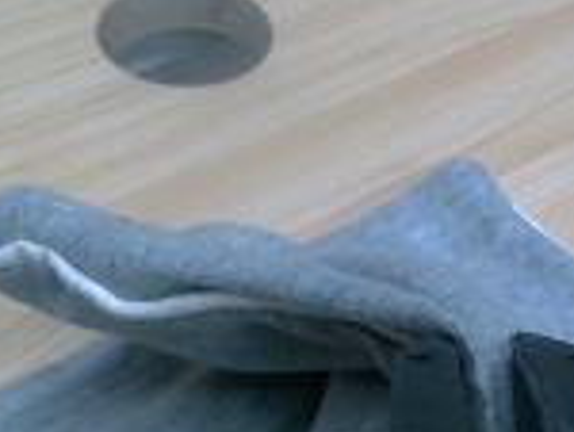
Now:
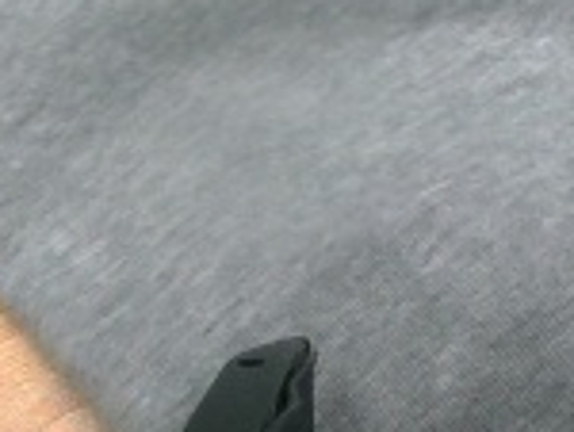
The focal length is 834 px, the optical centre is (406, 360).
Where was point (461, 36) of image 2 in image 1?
out of view
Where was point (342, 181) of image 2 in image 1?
out of view
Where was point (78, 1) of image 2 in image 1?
out of view
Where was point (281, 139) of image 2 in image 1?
out of view
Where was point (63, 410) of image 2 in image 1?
out of view
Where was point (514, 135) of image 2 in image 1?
out of view
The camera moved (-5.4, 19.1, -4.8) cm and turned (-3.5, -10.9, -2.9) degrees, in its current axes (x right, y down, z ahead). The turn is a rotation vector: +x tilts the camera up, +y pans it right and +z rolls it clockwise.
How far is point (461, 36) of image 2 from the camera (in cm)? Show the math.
Match in image 1: out of view, so can't triangulate
Estimated depth: about 13.0 cm
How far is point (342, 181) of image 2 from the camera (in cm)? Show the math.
Match in image 1: out of view, so can't triangulate
Estimated depth: about 11.0 cm
